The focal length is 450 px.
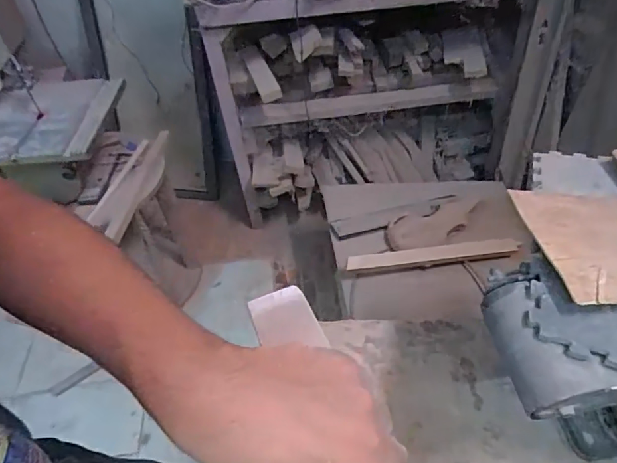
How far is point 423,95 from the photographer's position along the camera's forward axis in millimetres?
1463

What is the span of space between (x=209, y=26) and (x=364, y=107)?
0.536 metres

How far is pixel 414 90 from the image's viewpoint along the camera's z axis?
4.792ft

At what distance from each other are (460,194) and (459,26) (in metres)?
0.503

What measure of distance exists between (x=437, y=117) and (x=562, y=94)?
443mm

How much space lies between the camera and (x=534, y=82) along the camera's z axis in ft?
4.458

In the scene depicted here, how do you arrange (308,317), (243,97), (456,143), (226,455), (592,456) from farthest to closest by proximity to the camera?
1. (456,143)
2. (243,97)
3. (592,456)
4. (308,317)
5. (226,455)

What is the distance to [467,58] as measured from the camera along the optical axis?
1382 mm

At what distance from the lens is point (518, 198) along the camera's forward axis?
47.1 cm

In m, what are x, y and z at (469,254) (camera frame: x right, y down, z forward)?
(0.440, 0.058, 1.216)

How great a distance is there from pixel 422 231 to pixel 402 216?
2.80 inches

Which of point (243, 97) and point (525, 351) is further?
point (243, 97)

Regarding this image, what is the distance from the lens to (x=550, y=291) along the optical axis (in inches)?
16.69

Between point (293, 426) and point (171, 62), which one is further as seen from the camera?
point (171, 62)

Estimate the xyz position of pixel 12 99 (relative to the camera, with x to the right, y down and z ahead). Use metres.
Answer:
(-0.707, -0.321, 1.116)

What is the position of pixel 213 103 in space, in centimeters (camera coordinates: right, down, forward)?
(-36.5, -50.2, 175.7)

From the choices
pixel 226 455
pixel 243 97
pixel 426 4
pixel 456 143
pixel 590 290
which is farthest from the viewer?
pixel 456 143

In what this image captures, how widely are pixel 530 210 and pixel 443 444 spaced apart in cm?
33.3

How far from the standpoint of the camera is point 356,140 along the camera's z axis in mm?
1539

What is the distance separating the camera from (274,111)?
146.3 centimetres

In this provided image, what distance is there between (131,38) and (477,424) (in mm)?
1753

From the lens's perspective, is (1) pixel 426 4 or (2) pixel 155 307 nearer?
(2) pixel 155 307

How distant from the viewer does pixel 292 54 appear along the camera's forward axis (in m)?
1.372
